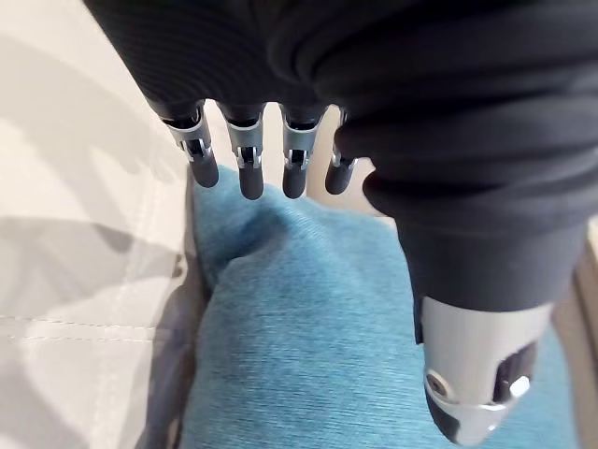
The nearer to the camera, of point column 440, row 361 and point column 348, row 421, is point column 440, row 361.
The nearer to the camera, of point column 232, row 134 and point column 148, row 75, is point column 148, row 75.
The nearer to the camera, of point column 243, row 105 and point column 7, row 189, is point column 243, row 105.
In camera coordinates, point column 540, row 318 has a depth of 0.065 meters.
